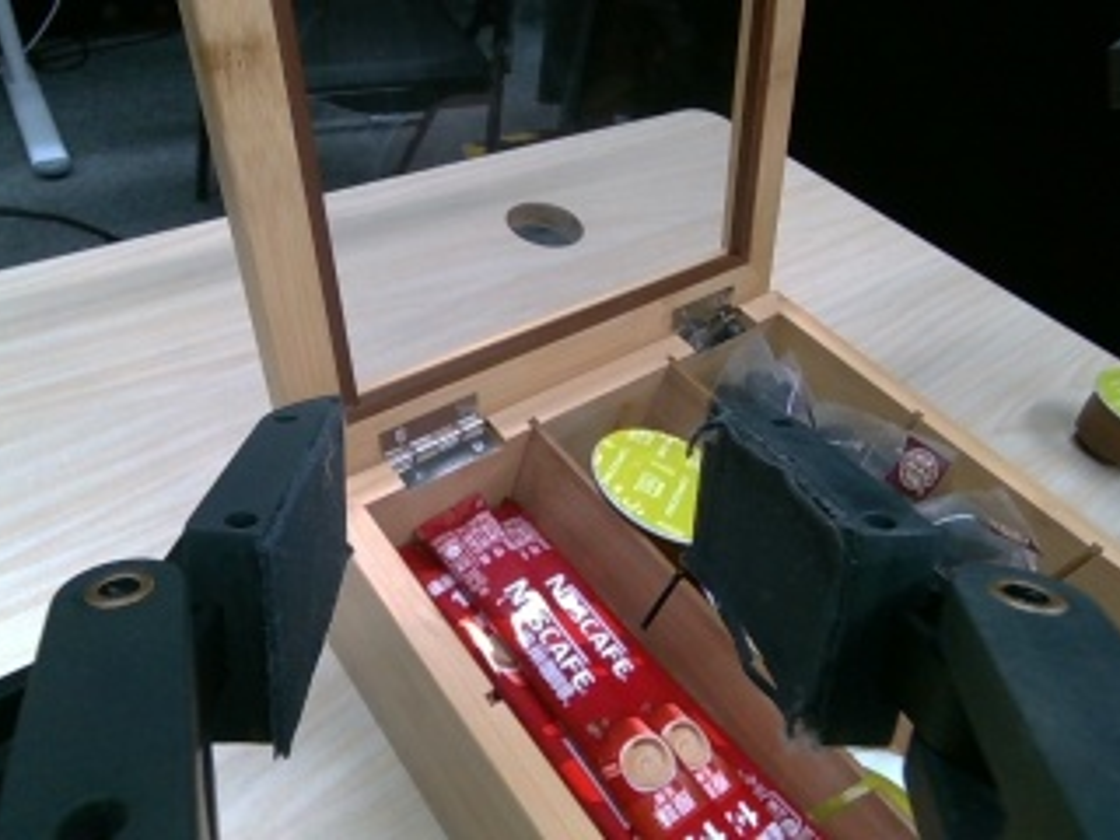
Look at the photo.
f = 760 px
The physical width of the small silver hinge @ (432, 446) comes out to 2 cm.
The scene depth at the lid @ (428, 274) is 24 cm.
The small silver hinge @ (432, 446) and the lid @ (428, 274) sit about 5 cm from each other.
